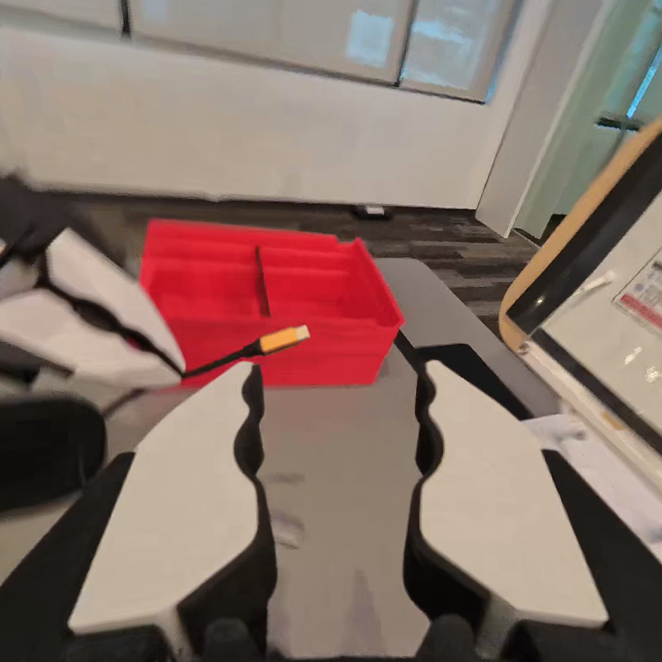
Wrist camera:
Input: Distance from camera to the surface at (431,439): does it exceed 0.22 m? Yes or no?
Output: No
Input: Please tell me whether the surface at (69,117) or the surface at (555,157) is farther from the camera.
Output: The surface at (555,157), I'd say.
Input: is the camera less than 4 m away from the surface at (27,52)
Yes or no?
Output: Yes
